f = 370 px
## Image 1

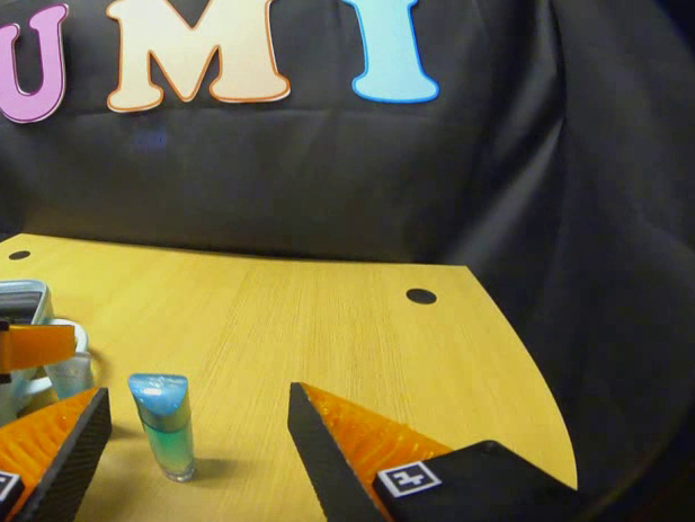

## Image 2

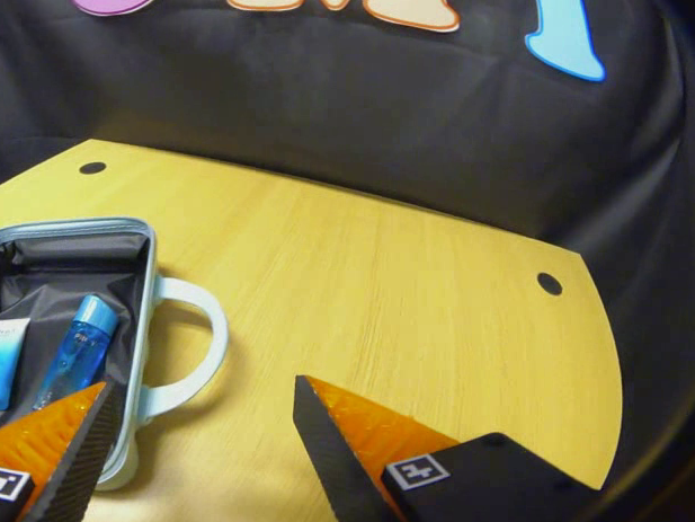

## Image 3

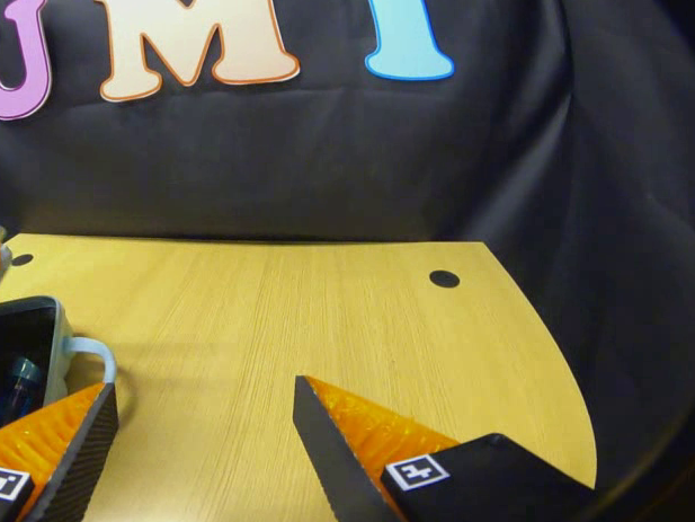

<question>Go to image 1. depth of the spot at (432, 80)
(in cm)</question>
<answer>63.1</answer>
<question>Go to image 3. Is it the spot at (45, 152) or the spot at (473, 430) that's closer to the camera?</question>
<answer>spot at (473, 430)</answer>
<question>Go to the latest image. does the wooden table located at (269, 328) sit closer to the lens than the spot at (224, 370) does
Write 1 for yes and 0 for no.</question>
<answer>0</answer>
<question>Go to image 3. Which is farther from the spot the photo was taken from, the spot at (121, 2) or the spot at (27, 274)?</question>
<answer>spot at (27, 274)</answer>
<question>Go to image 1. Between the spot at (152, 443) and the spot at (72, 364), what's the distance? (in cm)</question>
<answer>9.7</answer>
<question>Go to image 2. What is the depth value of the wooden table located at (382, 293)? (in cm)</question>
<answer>46.6</answer>
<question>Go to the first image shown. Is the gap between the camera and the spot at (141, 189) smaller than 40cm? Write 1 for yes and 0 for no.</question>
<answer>0</answer>
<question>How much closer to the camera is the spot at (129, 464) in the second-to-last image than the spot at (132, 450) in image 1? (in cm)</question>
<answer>7.7</answer>
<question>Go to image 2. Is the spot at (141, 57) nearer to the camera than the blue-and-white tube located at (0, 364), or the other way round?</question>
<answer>blue-and-white tube located at (0, 364)</answer>
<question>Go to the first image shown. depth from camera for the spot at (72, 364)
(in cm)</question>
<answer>21.4</answer>
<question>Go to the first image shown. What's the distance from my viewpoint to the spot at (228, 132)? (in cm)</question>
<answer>62.1</answer>
